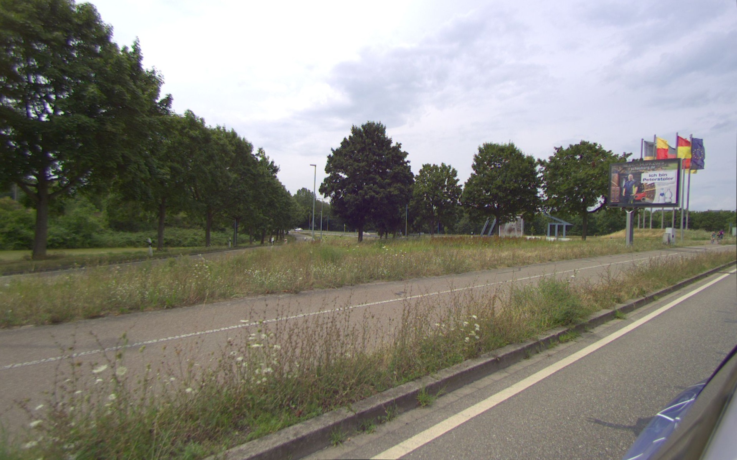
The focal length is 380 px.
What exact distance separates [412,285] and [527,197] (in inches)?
1893

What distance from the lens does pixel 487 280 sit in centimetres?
934

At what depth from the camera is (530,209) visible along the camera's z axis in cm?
5232

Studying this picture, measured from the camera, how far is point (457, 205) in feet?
209

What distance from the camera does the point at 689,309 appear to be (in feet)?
23.8

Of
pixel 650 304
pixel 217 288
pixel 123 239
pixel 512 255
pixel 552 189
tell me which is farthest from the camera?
pixel 123 239

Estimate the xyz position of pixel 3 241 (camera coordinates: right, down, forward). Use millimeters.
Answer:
(-40428, 1733, 42790)

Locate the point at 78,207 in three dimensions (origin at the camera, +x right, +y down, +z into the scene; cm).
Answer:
(-3928, -238, 5254)

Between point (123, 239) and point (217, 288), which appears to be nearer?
point (217, 288)

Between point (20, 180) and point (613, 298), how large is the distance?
952 inches

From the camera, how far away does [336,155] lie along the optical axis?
46.0 m

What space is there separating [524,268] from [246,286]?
8.64 m

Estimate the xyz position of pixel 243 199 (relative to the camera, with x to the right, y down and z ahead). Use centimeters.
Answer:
(-1463, -312, 4631)

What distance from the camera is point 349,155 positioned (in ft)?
150

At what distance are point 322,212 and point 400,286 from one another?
225 ft

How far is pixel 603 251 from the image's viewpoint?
18395 millimetres

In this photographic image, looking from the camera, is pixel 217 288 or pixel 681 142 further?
pixel 681 142

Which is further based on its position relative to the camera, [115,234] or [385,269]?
[115,234]

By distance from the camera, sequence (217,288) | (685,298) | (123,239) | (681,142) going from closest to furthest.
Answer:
(217,288)
(685,298)
(123,239)
(681,142)

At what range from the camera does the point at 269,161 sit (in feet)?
186

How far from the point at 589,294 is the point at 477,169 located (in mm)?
51330

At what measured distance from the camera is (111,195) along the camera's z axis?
101 feet

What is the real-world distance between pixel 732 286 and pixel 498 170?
44.3 m
